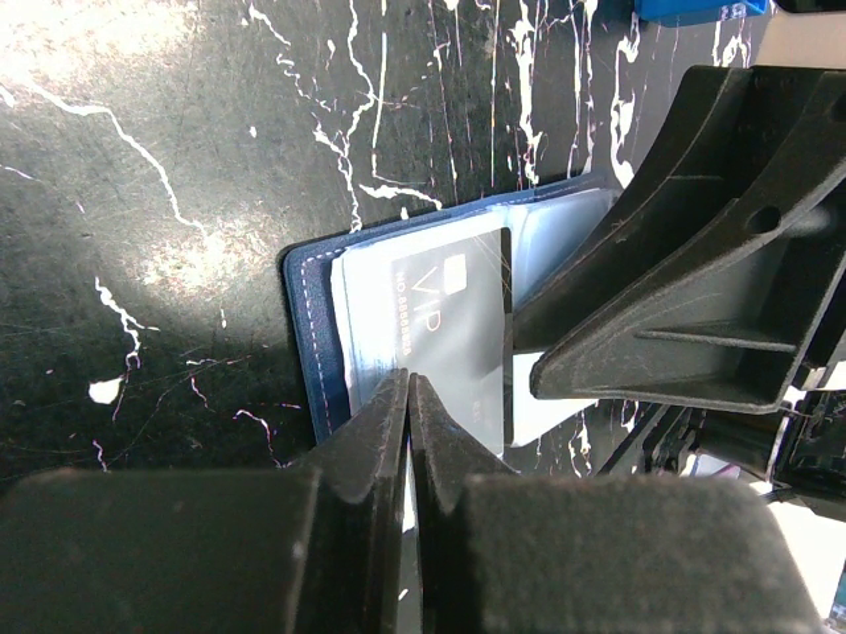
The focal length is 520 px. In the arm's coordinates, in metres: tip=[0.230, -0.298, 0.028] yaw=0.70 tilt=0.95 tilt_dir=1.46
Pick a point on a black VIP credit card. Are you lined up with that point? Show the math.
Black VIP credit card: at (451, 287)
Spot straight below the gripper: (373, 371)
Offset right in the picture ≈ 0.022 m
Offset up in the picture ≈ 0.025 m
Picture right, in the arm's axes = (cos(yaw), sin(yaw)) = (cos(0.70), sin(0.70)) = (0.765, 0.644)
Picture up, in the arm's axes = (-sin(yaw), cos(yaw)) = (-0.644, 0.765)
Move = offset right · picture right + offset up · picture up = 0.022 · (0.765, 0.644) + 0.025 · (-0.644, 0.765) = (0.001, 0.033) m
New position = tip + move = (0.230, -0.298) + (0.001, 0.033) = (0.231, -0.265) m
Length of the move = √(0.001² + 0.033²) = 0.033 m
Lined up (within 0.02 m)? 0.033 ≥ 0.02, so no
